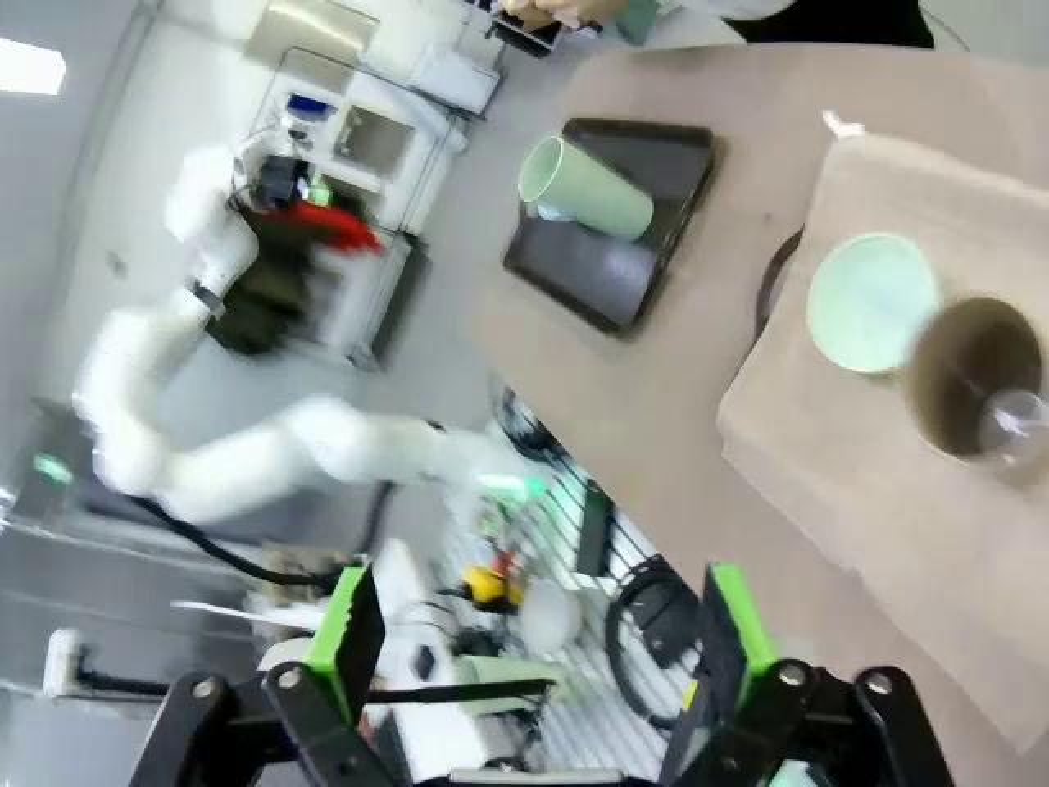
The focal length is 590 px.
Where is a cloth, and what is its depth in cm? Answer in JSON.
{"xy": [944, 540], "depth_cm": 34.9}
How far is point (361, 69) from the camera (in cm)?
353.4
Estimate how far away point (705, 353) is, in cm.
60.1
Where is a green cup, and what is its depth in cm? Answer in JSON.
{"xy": [563, 181], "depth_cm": 62.9}
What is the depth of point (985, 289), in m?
0.351
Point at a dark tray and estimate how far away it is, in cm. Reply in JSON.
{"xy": [599, 274], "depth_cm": 77.8}
